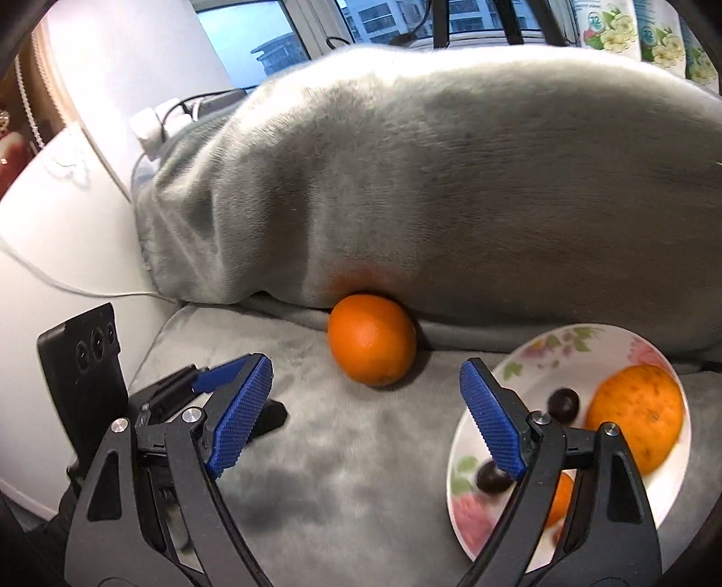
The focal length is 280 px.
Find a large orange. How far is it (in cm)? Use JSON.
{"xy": [372, 335], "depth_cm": 18.2}
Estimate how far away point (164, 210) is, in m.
0.25
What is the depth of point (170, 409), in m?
0.15
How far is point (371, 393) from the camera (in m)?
0.21
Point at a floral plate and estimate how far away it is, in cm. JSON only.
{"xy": [577, 355], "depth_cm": 14.4}
